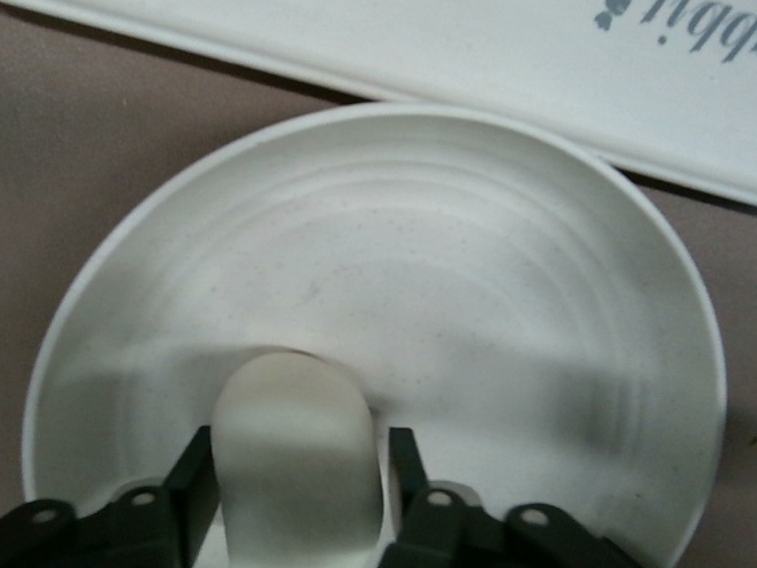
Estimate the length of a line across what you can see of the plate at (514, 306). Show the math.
Actual size ≈ 18.3 cm
Edges: (72, 288), (720, 360)
Size in the image = √((720 − 72)² + (360 − 288)²) = 652 px
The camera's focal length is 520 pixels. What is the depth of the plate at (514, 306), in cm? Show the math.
Depth = focal length × actual size / size in the image = 520 × 18.3 / 652 = 14.6 cm
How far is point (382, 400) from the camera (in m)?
0.16
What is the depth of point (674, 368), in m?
0.16
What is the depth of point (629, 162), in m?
0.15
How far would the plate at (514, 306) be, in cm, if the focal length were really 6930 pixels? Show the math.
Depth = focal length × actual size / size in the image = 6930 × 18.3 / 652 = 194.5 cm
